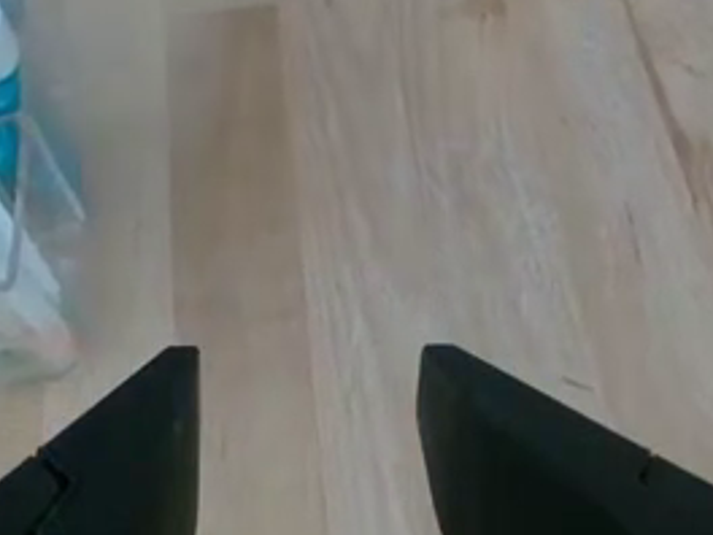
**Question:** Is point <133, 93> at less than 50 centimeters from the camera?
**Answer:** yes

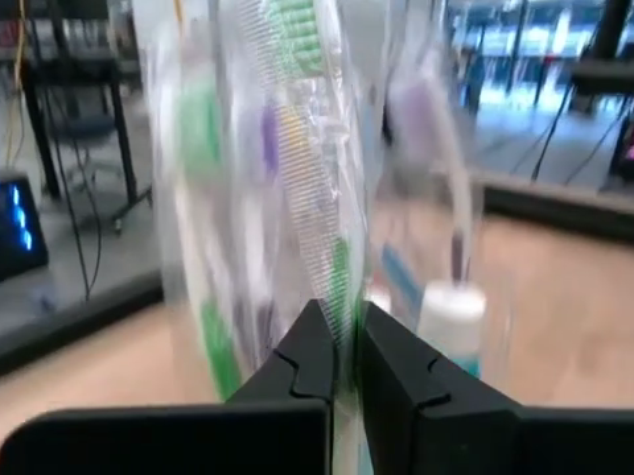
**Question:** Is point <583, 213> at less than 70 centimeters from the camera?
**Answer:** yes

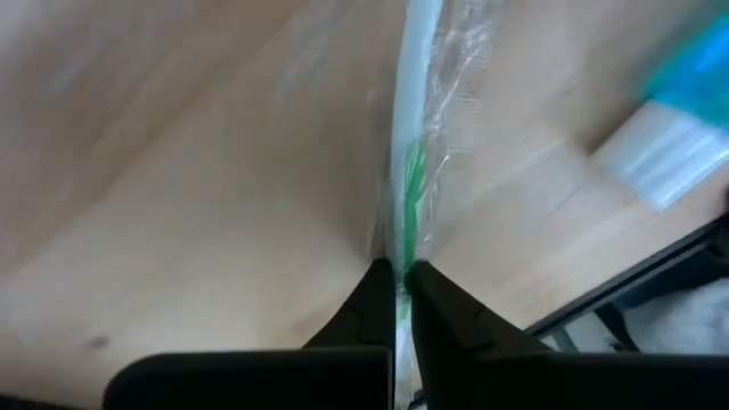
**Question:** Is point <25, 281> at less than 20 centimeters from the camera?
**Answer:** yes

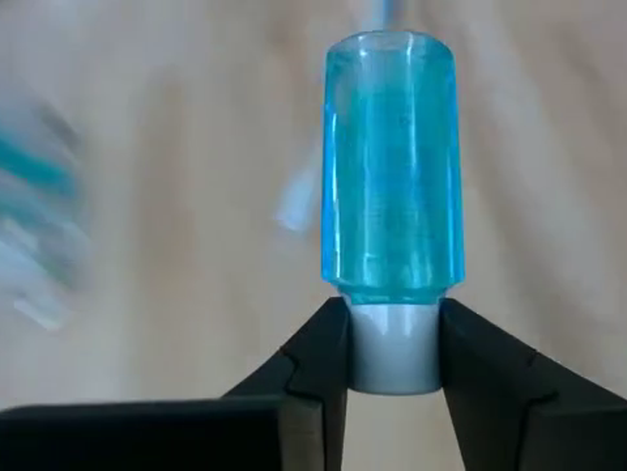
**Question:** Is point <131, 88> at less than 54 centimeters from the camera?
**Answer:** yes

